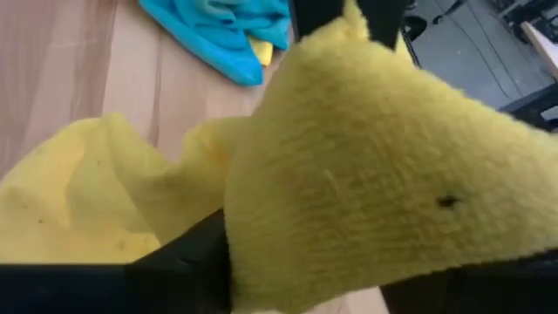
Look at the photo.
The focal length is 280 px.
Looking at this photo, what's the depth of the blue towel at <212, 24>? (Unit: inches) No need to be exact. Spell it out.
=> thirteen inches
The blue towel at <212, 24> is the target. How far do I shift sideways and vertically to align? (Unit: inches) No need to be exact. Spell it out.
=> left: four inches; up: three inches
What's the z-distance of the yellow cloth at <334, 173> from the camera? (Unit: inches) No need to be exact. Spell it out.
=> two inches
